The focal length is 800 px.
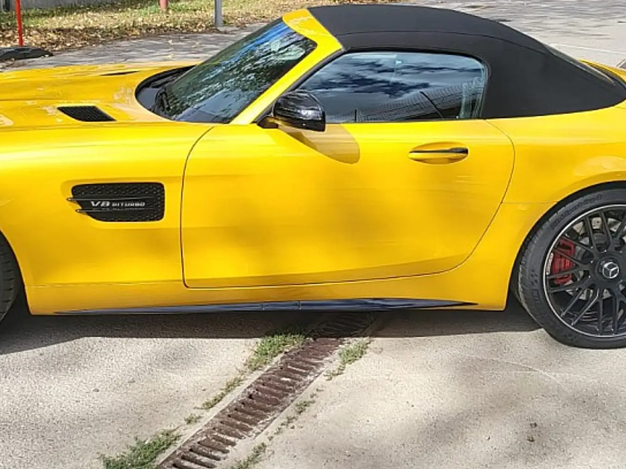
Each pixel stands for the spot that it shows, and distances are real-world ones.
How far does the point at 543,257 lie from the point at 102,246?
1.71 metres

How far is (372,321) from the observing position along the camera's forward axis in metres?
3.59

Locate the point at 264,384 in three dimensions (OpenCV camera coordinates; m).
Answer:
(-0.18, 0.55, 3.05)

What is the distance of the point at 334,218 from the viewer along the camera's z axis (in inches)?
120

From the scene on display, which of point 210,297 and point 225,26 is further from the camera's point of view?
point 225,26

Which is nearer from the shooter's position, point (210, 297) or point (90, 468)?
point (90, 468)

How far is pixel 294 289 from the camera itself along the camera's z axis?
314 cm

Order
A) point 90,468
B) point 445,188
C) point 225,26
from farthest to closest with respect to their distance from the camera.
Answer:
point 225,26 > point 445,188 > point 90,468

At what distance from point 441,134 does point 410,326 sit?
915mm

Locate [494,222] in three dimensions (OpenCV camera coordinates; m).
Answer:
(0.71, -0.05, 3.14)

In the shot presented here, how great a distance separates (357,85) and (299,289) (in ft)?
2.74

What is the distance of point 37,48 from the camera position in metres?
10.6

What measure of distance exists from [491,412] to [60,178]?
1758 mm

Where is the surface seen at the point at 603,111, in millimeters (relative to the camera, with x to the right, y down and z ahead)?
(1200, -510, 3307)

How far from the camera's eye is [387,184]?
303cm

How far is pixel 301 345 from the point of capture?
335 cm

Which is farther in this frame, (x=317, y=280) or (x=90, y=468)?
(x=317, y=280)

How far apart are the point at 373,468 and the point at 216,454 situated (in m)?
0.50

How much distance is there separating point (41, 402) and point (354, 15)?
6.70 feet

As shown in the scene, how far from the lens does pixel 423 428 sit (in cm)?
282

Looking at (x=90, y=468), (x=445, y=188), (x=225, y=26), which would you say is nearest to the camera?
(x=90, y=468)

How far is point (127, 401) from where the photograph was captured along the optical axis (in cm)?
293

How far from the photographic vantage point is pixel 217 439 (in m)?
2.72
